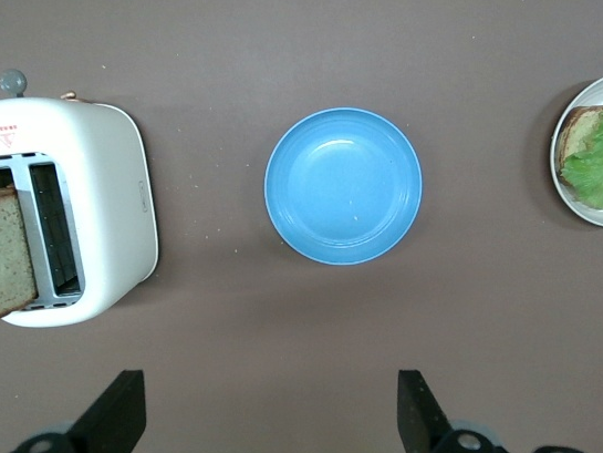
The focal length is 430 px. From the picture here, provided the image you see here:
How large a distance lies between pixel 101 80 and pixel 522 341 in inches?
26.31

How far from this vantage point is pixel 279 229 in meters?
0.55

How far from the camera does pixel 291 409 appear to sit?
623mm

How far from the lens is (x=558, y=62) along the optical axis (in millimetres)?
538

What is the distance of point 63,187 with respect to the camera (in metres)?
0.40

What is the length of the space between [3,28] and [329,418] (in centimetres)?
67.0

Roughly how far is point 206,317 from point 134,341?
4.24 inches

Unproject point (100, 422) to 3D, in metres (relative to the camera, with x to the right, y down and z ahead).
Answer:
(-0.055, 0.054, 0.118)

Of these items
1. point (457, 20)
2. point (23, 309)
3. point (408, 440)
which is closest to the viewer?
point (408, 440)

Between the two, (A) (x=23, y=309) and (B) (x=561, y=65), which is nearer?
(A) (x=23, y=309)

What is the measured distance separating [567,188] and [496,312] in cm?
19.1

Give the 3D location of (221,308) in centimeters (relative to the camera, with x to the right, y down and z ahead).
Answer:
(-11.0, 11.2, 59.2)

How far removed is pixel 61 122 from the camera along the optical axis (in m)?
0.39

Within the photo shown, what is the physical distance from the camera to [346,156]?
548 mm

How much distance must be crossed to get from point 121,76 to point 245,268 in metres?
0.29

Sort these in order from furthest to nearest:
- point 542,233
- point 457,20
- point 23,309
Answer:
point 542,233, point 457,20, point 23,309

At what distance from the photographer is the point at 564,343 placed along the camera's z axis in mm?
612

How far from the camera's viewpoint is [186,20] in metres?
0.52

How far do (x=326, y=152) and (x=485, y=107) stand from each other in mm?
212

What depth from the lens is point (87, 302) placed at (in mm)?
417

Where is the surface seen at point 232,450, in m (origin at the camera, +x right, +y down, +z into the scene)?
(-0.101, 0.329, 0.635)

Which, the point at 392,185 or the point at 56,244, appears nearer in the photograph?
the point at 56,244
